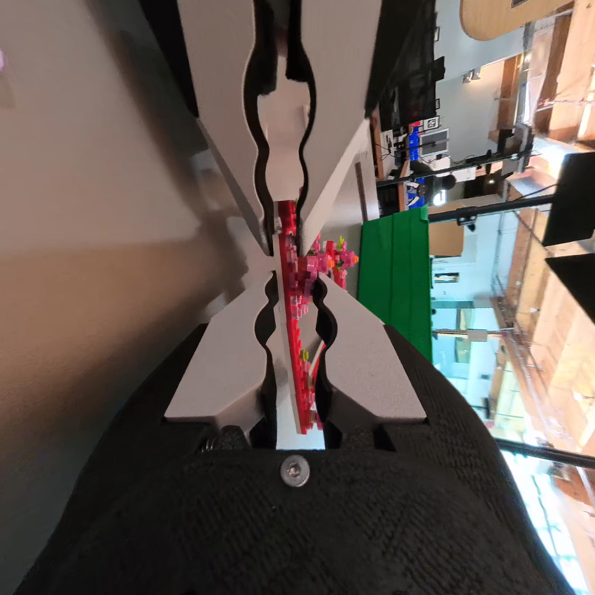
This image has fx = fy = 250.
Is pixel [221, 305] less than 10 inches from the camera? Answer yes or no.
yes
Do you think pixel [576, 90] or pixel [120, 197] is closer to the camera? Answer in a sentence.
Pretty sure it's pixel [120, 197].
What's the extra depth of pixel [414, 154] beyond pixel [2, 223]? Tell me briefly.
Approximately 122.6 inches.
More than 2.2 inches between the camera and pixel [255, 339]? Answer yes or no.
yes
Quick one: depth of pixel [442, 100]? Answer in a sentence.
It's 193.7 inches away.
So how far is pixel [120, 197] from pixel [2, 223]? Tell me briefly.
Looks like 1.3 inches.
